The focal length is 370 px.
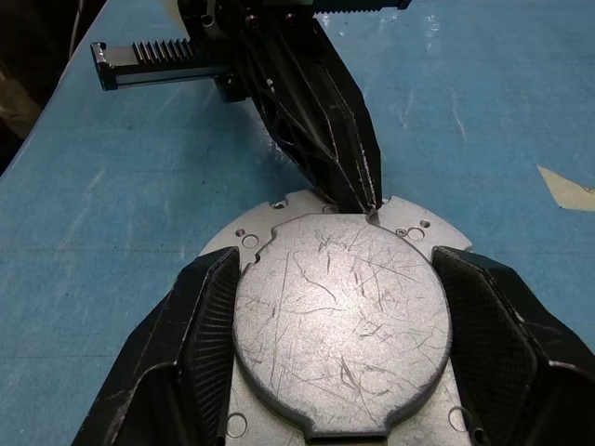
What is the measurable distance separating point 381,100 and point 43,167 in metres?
0.180

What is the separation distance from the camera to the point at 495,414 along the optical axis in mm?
68

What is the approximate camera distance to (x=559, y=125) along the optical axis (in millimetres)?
211

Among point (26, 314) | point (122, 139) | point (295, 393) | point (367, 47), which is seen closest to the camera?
point (295, 393)

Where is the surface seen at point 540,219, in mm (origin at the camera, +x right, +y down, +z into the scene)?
(114, -3, 169)

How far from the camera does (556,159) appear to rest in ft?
0.636

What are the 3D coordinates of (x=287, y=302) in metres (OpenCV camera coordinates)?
(-0.001, 0.017, 0.085)

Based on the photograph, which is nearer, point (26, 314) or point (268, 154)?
point (26, 314)

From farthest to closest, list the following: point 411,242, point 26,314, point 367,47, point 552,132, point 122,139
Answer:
point 367,47, point 552,132, point 122,139, point 26,314, point 411,242

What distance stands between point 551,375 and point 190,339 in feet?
0.194

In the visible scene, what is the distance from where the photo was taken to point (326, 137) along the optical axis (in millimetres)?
105

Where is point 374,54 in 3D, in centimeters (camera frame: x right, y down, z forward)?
(5.4, -11.6, 24.3)

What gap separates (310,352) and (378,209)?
51 mm

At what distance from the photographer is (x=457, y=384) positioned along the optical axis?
77 millimetres

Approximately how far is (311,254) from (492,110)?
0.599ft

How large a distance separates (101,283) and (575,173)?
0.753ft

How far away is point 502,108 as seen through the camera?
0.217 m

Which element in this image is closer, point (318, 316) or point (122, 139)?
point (318, 316)

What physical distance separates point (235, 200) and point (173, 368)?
0.357 feet

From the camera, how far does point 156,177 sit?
0.166 meters

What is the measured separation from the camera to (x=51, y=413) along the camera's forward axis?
11.0 centimetres

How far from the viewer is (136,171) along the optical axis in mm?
168
